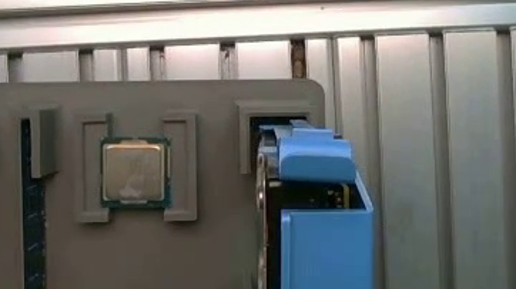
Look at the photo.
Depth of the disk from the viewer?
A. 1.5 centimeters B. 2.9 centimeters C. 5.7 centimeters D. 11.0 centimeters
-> D
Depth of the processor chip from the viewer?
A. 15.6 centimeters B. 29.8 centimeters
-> B
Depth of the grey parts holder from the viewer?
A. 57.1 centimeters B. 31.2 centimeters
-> B
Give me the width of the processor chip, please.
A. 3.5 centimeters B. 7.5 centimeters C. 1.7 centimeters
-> A
